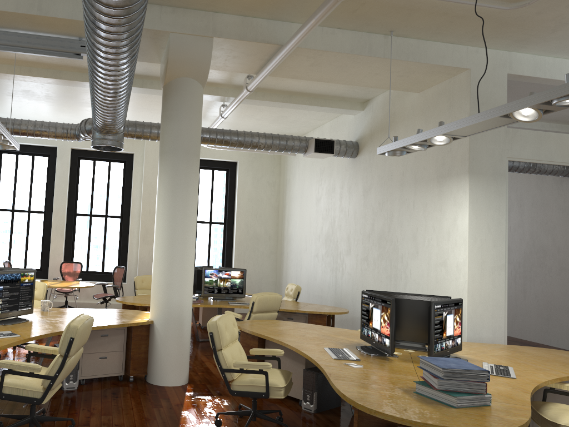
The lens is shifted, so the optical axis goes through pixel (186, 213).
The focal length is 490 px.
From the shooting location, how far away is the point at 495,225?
6315mm

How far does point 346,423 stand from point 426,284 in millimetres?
3004

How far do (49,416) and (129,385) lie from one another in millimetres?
1705

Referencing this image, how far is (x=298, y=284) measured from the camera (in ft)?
37.7

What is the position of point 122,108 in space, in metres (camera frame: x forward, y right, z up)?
(6.40, -0.83, 1.37)

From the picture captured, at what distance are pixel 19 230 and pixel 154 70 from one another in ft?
38.0

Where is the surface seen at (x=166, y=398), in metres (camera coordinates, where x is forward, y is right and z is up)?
(5.32, -0.21, -2.00)

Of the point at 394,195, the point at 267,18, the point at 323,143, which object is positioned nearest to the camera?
the point at 267,18

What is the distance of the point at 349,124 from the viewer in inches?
375

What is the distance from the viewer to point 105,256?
19.2m

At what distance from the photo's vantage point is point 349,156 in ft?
30.1

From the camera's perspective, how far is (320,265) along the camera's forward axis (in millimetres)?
10375

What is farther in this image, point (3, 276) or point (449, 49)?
point (449, 49)

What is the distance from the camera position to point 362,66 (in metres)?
6.50

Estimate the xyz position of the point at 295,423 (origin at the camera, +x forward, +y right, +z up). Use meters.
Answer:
(4.76, 1.06, -2.03)

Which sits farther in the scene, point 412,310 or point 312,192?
point 312,192

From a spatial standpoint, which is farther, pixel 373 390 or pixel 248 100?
pixel 248 100

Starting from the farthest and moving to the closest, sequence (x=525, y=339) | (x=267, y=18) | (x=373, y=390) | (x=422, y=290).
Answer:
(x=525, y=339) > (x=422, y=290) > (x=267, y=18) > (x=373, y=390)

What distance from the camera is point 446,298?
16.2 feet

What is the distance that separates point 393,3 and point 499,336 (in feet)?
14.1

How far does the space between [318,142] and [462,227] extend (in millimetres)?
3069

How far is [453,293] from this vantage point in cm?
644

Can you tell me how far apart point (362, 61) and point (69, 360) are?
509cm
